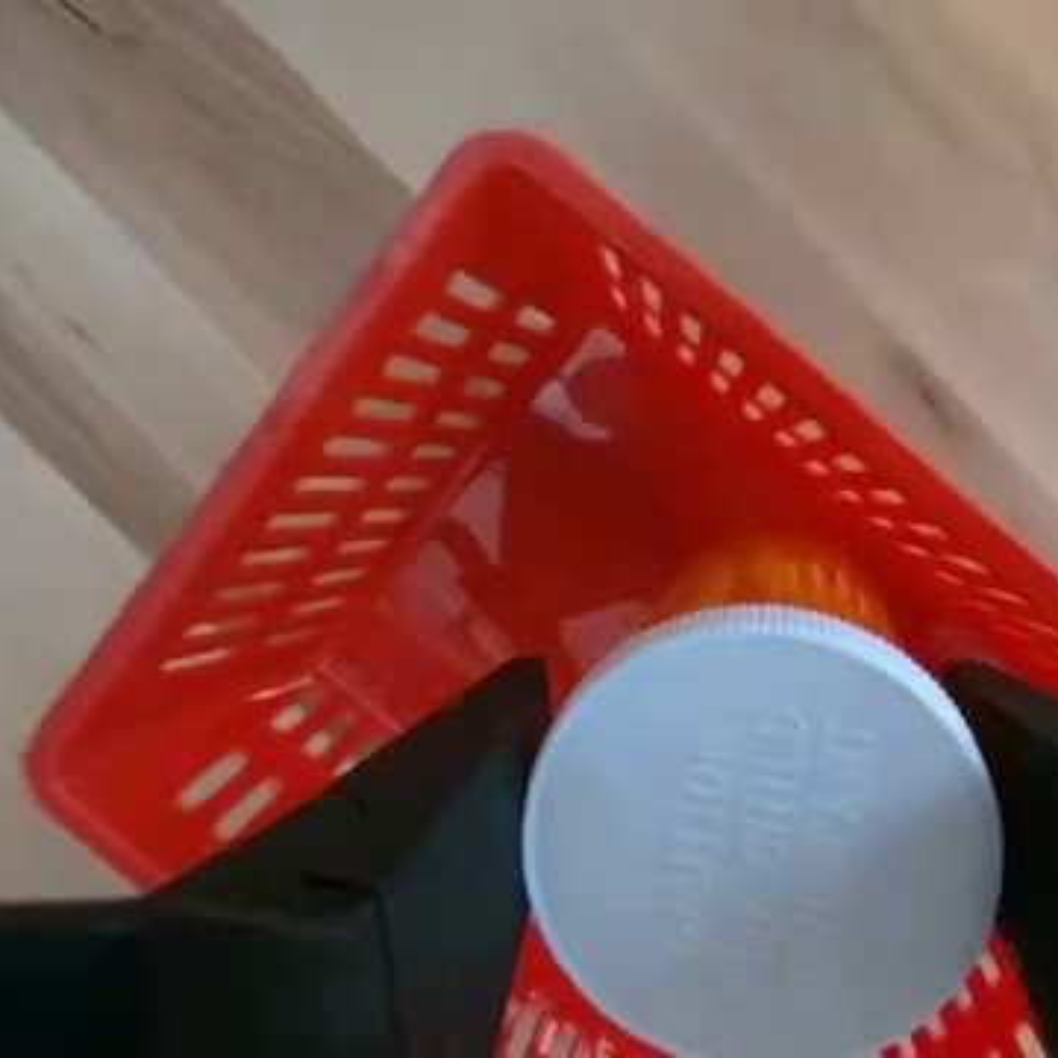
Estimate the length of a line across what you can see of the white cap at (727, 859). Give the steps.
Physical span: about 4.2 cm
Edges: (574, 978), (944, 693)
Span in pixels = sqrt((944 - 574)^2 + (978 - 693)^2) = 467 px
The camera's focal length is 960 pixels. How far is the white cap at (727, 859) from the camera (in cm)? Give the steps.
Depth = focal length * physical span / span in pixels = 960 * 4.2 / 467 = 8.6 cm
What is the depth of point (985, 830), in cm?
8.1
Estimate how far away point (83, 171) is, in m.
0.175
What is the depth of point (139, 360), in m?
0.180
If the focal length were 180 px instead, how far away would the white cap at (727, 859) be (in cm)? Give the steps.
Depth = focal length * physical span / span in pixels = 180 * 4.2 / 467 = 1.6 cm
